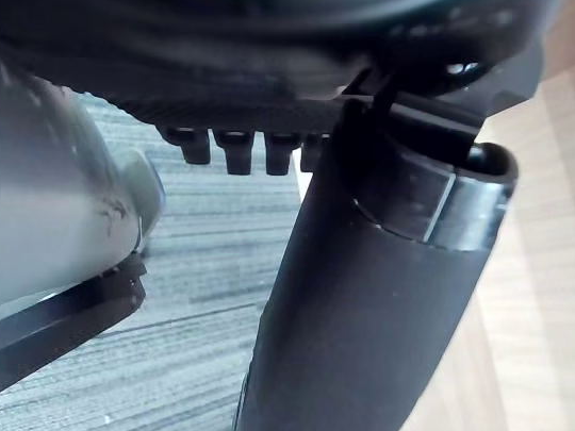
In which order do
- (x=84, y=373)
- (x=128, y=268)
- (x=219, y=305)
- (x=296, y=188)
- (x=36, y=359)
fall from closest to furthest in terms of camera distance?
(x=36, y=359), (x=128, y=268), (x=84, y=373), (x=219, y=305), (x=296, y=188)

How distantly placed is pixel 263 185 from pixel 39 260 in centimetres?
49.2

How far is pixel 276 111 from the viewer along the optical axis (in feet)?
0.23

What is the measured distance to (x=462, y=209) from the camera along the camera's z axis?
0.04 metres

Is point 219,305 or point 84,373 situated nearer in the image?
point 84,373

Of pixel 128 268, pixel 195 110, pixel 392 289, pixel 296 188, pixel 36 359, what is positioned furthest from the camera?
pixel 296 188

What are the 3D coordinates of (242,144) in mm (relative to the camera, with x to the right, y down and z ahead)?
(-21, -32, 146)

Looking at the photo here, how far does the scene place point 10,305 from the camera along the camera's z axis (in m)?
0.11

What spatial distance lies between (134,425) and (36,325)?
37.4 centimetres

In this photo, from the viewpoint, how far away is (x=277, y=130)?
8.3 centimetres

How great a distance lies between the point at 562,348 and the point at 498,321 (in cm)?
10.9

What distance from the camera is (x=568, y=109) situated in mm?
526

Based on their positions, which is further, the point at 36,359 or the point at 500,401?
the point at 500,401

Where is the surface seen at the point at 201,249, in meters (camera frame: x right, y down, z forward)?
(-0.135, 0.053, 0.495)

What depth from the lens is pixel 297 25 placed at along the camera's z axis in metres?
0.04

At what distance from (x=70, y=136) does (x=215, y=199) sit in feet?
1.44

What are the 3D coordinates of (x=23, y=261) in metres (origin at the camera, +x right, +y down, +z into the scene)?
(-0.073, 0.013, 0.087)

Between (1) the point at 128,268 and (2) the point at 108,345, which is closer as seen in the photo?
(1) the point at 128,268

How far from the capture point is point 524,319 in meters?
0.60

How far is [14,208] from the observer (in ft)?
0.25

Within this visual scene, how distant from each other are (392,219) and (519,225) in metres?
0.70

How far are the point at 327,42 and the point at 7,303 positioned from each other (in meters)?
0.13

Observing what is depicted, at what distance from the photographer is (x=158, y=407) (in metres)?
0.41
